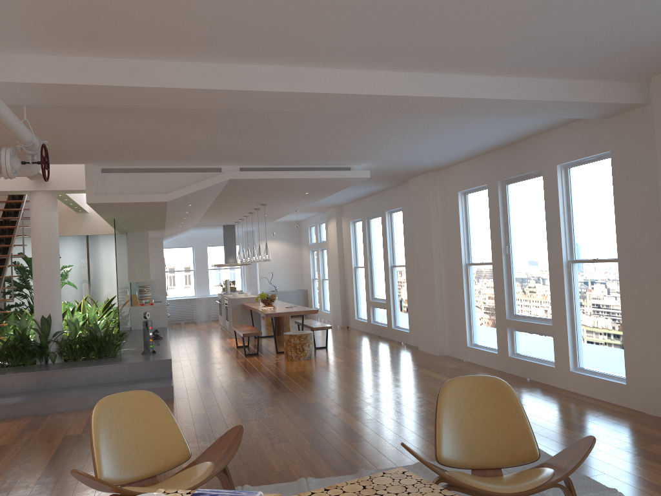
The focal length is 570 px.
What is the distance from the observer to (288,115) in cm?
481

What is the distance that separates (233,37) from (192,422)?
3.67 meters

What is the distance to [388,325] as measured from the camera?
415 inches

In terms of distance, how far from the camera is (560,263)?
5942 mm

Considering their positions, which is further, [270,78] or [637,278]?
[637,278]

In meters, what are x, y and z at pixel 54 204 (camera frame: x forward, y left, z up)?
(7.45, 3.59, 0.57)

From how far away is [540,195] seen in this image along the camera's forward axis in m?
6.33

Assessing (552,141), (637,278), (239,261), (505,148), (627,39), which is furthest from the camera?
(239,261)

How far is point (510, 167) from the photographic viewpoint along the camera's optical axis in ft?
22.0

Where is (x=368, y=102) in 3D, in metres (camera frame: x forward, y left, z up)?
(4.26, -0.29, 1.08)

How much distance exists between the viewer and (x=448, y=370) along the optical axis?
24.0 ft

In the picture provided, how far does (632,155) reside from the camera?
16.4ft

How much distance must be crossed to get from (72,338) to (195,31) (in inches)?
223

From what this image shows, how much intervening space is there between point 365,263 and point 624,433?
24.4 ft

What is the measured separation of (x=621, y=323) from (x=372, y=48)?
11.6ft

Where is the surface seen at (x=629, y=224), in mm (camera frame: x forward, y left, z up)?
(5047, -2638, 208)

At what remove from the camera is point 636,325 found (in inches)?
198

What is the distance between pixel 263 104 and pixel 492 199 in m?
3.88

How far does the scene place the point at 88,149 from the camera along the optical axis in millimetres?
5698

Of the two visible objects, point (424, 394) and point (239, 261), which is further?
point (239, 261)

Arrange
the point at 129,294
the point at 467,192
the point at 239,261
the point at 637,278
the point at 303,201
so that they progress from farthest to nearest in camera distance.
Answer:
the point at 239,261 > the point at 129,294 > the point at 303,201 > the point at 467,192 > the point at 637,278

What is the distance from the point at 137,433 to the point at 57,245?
16.1 feet

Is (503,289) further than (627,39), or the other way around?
(503,289)
